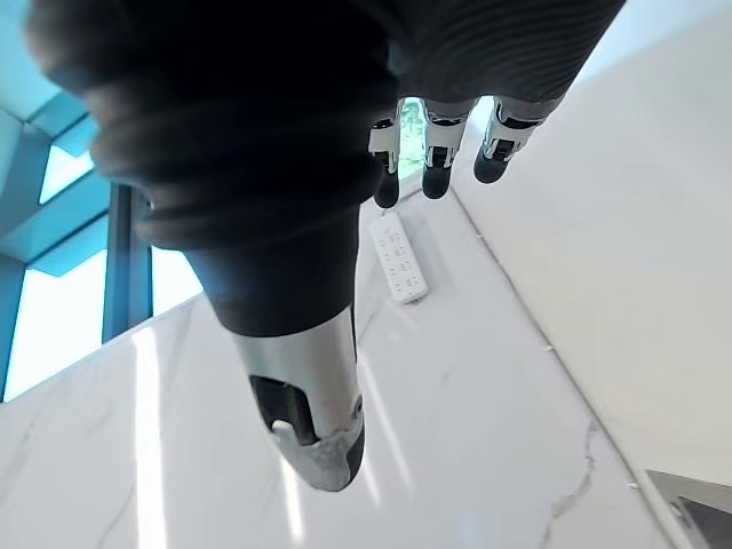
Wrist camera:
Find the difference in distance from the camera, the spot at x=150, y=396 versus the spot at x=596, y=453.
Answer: The spot at x=150, y=396 is farther by 34.9 centimetres.
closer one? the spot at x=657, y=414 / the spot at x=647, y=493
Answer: The closer one is the spot at x=657, y=414.
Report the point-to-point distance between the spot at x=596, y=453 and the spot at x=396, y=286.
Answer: I get 43.3 centimetres.
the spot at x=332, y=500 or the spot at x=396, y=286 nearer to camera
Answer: The nearer one is the spot at x=332, y=500.
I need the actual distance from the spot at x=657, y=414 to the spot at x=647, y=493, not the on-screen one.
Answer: Straight line: 17.6 centimetres.
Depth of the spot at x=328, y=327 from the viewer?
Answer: Roughly 6.7 centimetres.
